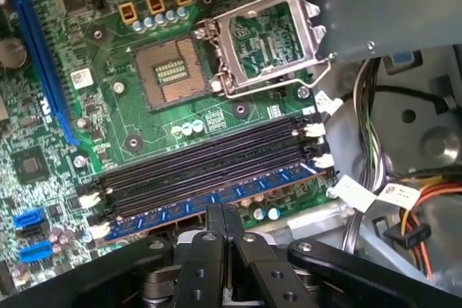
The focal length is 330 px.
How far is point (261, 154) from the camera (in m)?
0.220
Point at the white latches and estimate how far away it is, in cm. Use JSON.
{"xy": [320, 159], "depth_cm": 20.6}
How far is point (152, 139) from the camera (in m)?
0.221
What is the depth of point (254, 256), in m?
0.101
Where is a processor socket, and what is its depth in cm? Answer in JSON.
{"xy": [173, 73], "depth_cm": 21.7}
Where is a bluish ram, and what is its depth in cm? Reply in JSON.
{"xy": [221, 196], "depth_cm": 19.8}
